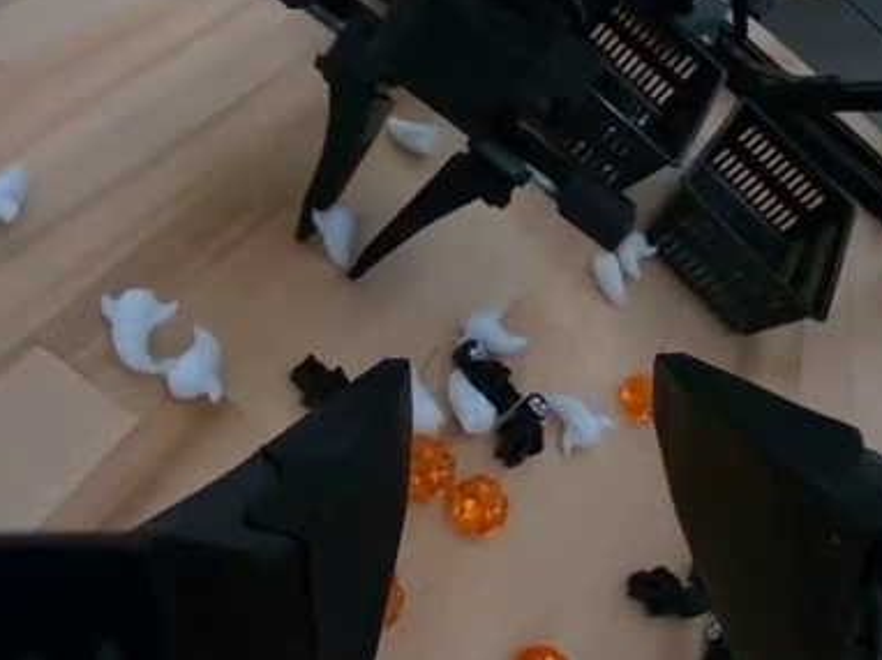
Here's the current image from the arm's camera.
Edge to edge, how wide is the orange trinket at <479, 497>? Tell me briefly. Probably around 2.3 centimeters.
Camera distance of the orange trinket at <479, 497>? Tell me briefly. 29.3 centimeters, roughly.
